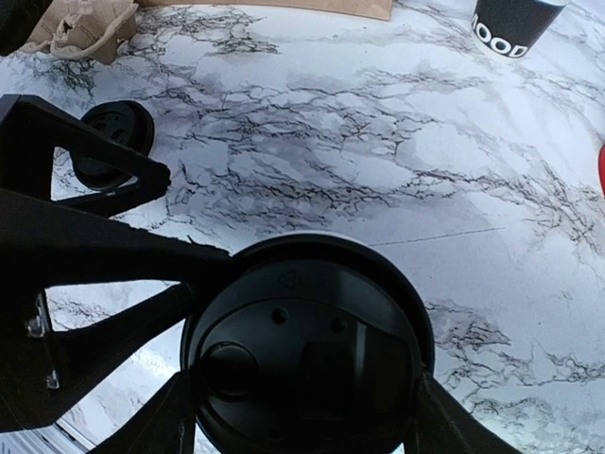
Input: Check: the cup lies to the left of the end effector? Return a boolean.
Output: false
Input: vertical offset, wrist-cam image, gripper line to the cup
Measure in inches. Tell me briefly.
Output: The cup is 5.9 inches up.
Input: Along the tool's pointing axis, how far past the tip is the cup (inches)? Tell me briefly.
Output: It's 7.8 inches.
